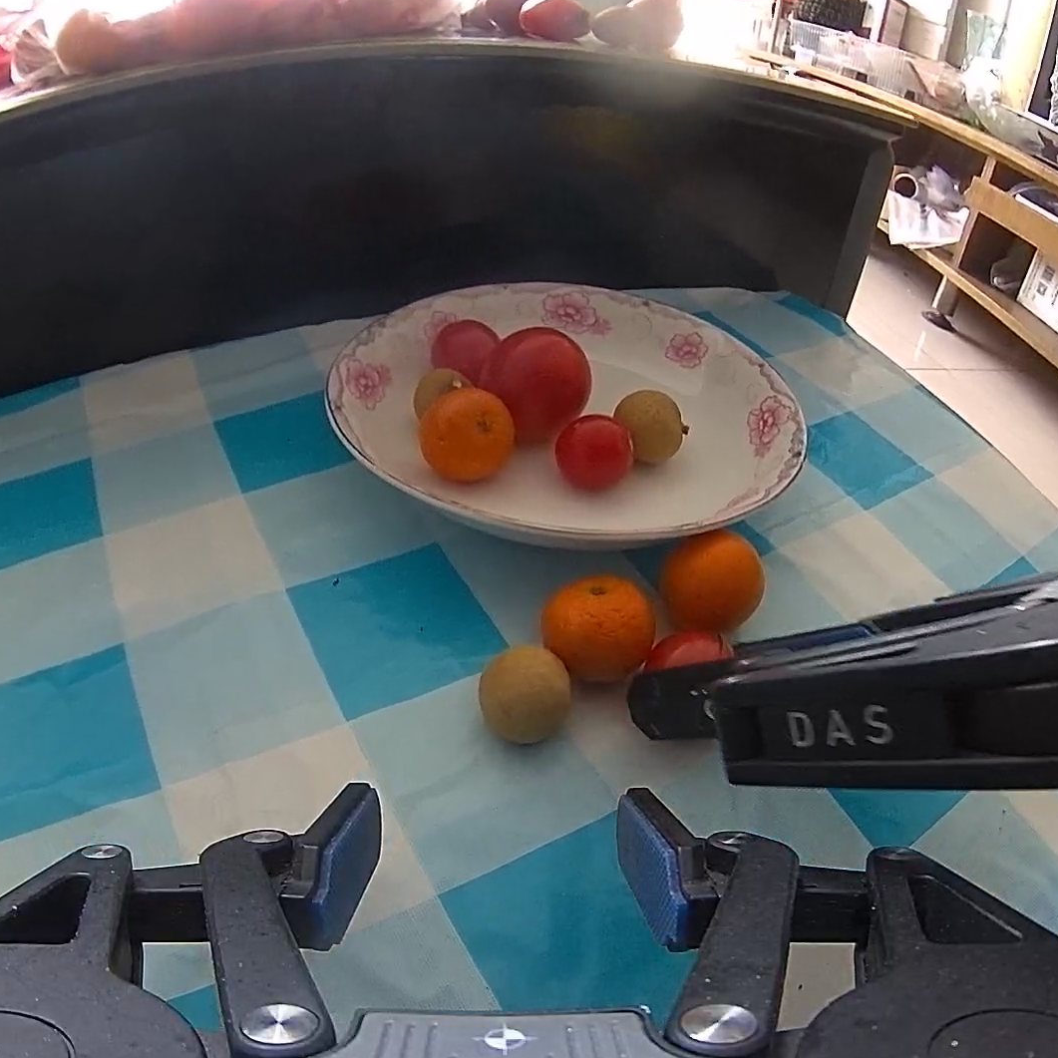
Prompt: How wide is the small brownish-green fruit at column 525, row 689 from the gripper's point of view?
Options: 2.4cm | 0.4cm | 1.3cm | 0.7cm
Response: 2.4cm

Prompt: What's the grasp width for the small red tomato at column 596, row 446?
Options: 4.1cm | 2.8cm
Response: 2.8cm

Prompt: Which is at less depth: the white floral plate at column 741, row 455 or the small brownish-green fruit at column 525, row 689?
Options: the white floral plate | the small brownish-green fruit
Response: the small brownish-green fruit

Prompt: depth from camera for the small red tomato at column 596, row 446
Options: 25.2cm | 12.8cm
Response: 25.2cm

